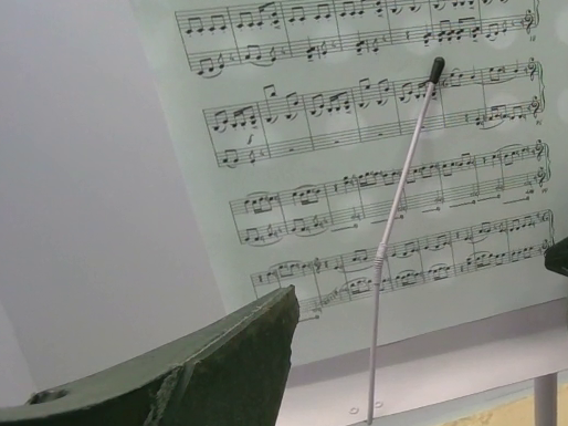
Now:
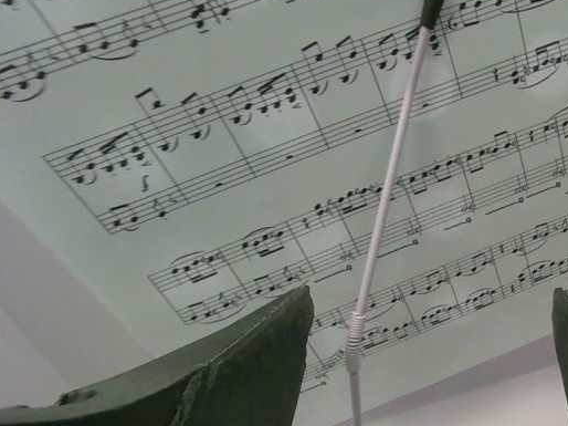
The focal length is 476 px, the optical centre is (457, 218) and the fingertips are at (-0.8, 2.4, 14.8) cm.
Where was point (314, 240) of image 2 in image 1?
[338, 201]
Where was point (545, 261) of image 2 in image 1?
[486, 252]
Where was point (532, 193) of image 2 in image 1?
[481, 198]
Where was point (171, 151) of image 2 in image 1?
[271, 123]
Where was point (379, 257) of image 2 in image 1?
[376, 222]
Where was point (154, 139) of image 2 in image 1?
[264, 114]
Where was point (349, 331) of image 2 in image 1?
[345, 276]
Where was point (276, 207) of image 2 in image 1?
[320, 173]
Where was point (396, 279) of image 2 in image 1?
[385, 242]
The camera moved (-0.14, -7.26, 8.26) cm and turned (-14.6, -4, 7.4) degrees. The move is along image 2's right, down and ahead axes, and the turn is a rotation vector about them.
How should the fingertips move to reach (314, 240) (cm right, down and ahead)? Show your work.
Same point in image 1: (338, 201)
Lens distortion: small
Corrected for the turn = (338, 201) rotated by (14.6, 4, -7.4) degrees = (360, 91)
Disparity in y = 91 - 240 = -149 px
Pixels from centre = 91 - 218 = -127 px
Depth = (focal length * move down - pixels from centre * move ahead) / disparity = (476 * (-7.26) - (-127) * 8.26) / (-149) = (-3455.76 - (-1049.02)) / (-149) = -2406.74 / (-149) = 16.2 cm
Right of the camera = (x - centre x) * depth / focal length = (314 - 457) * 16.2 / 476 = -4.9 cm
Down from the camera = (y - centre y) * depth / focal length = (240 - 218) * 16.2 / 476 = 0.7 cm
Offset = (right, down, depth) - fingertips = (-4.9, 0.7, 16.2) - (-0.8, 2.4, 14.8) = (-4.1, -1.7, 1.4) cm
Is that point where the fingertips would close? no
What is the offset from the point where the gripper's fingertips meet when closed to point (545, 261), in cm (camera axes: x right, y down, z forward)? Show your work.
Same point in image 1: (486, 252)
Lens distortion: small
Corrected for the turn = (486, 252) rotated by (14.6, 4, -7.4) degrees = (517, 123)
Disparity in y = 123 - 261 = -138 px
Pixels from centre = 123 - 218 = -95 px
Depth = (focal length * move down - pixels from centre * move ahead) / disparity = (476 * (-7.26) - (-95) * 8.26) / (-138) = (-3455.76 - (-784.7)) / (-138) = -2671.06 / (-138) = 19.4 cm
Right of the camera = (x - centre x) * depth / focal length = (545 - 457) * 19.4 / 476 = 3.6 cm
Down from the camera = (y - centre y) * depth / focal length = (261 - 218) * 19.4 / 476 = 1.8 cm
Offset = (right, down, depth) - fingertips = (3.6, 1.8, 19.4) - (-0.8, 2.4, 14.8) = (4.4, -0.6, 4.6) cm
Is that point where the fingertips would close? no
